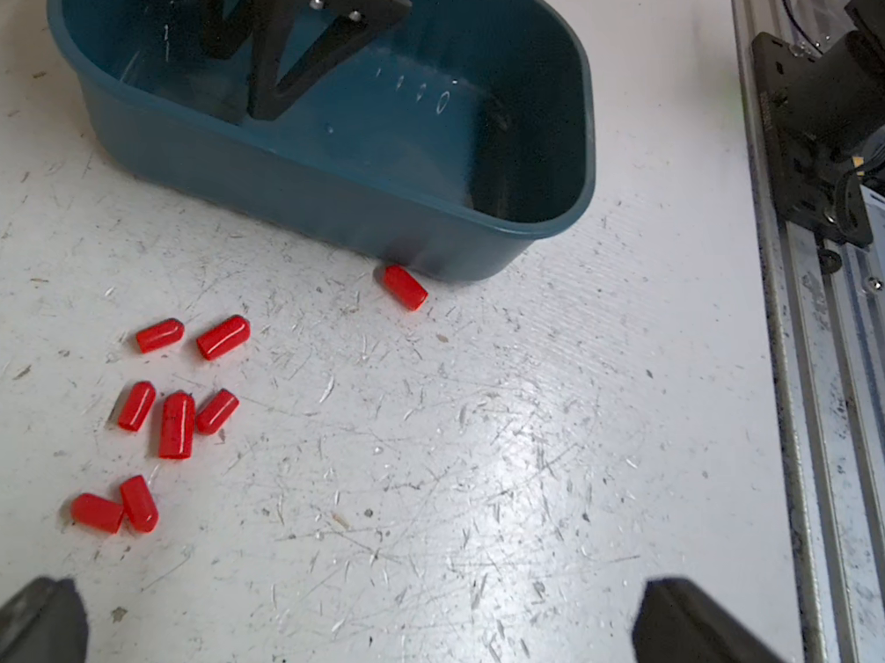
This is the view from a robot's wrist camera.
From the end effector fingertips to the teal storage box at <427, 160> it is 10 inches.
